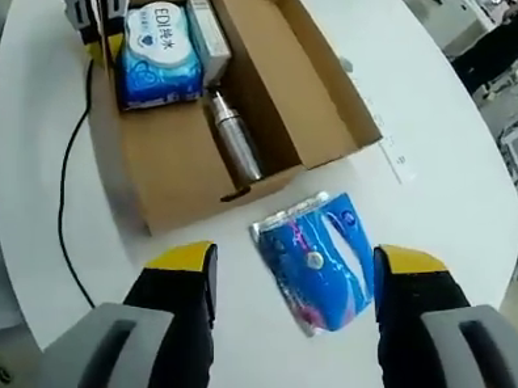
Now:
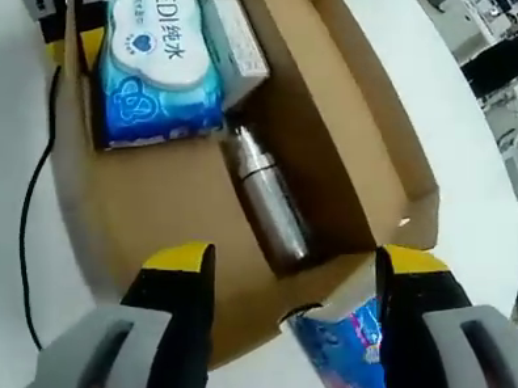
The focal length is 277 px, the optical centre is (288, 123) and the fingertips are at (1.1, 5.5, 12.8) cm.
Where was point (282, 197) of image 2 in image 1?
[242, 136]
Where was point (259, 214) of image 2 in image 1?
[228, 149]
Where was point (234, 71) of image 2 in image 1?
[207, 54]
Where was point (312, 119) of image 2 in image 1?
[257, 81]
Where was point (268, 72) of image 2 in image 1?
[230, 54]
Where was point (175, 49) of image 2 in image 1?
[168, 43]
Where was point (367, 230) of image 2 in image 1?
[294, 151]
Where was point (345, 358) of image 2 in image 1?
[295, 268]
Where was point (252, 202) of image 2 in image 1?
[223, 141]
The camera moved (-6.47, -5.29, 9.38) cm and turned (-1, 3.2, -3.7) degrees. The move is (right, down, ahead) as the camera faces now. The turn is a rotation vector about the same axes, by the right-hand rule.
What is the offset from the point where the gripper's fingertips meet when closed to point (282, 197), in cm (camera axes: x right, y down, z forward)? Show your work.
Same point in image 1: (242, 136)
Lens distortion: small
Without the rotation = (242, 136) rotated by (1, -3.2, 3.7) degrees = (225, 128)
Parallax in y = 128 - 197 = -69 px
Pixels from centre = 128 - 123 = 5 px
Depth = (focal length * move down - pixels from centre * move ahead) / parallax = (277 * (-5.29) - 5 * 9.38) / (-69) = (-1465.33 - 46.9) / (-69) = -1512.23 / (-69) = 21.9 cm
Right of the camera = (x - centre x) * depth / focal length = (282 - 288) * 21.9 / 277 = -0.5 cm
Down from the camera = (y - centre y) * depth / focal length = (197 - 123) * 21.9 / 277 = 5.9 cm
From the fingertips = (right, down, depth) - fingertips = (-0.5, 5.9, 21.9) - (1.1, 5.5, 12.8) = (-1.6, 0.4, 9.1) cm
Is that point where the fingertips would close? no
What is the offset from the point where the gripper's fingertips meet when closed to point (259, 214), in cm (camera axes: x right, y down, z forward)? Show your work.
Same point in image 1: (228, 149)
Lens distortion: small
Without the rotation = (228, 149) rotated by (1, -3.2, 3.7) degrees = (210, 140)
Parallax in y = 140 - 214 = -74 px
Pixels from centre = 140 - 123 = 17 px
Depth = (focal length * move down - pixels from centre * move ahead) / parallax = (277 * (-5.29) - 17 * 9.38) / (-74) = (-1465.33 - 159.46) / (-74) = -1624.79 / (-74) = 22.0 cm
Right of the camera ≈ -2.5 cm
Down from the camera ≈ 7.5 cm
From the fingertips = (right, down, depth) - fingertips = (-2.5, 7.5, 22.0) - (1.1, 5.5, 12.8) = (-3.6, 2.0, 9.2) cm
Is that point where the fingertips would close? no
